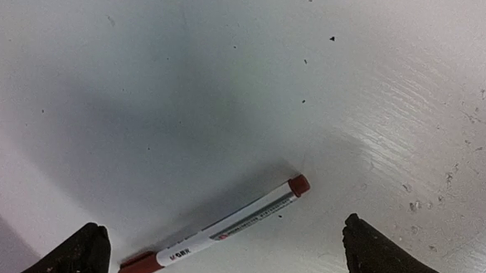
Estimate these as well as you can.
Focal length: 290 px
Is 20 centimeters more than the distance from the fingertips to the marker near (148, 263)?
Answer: yes
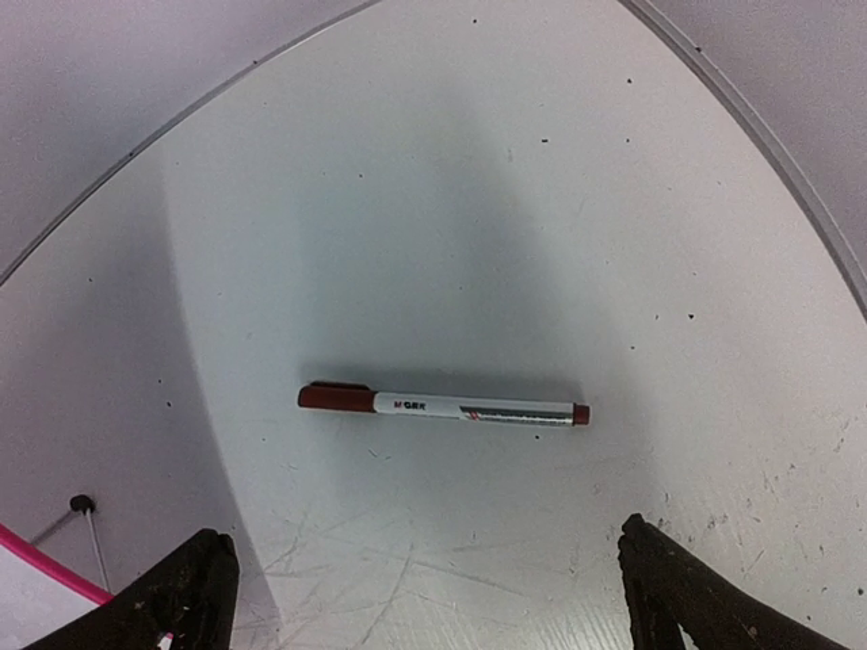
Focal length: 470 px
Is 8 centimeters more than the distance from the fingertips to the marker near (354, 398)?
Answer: no
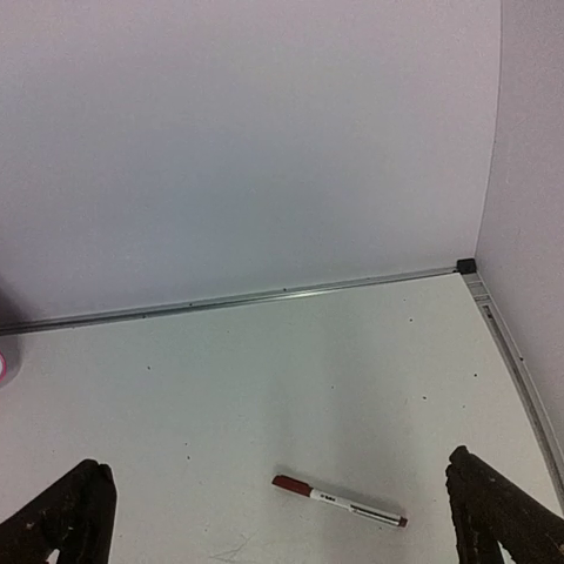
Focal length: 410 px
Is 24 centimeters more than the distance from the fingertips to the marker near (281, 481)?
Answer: no
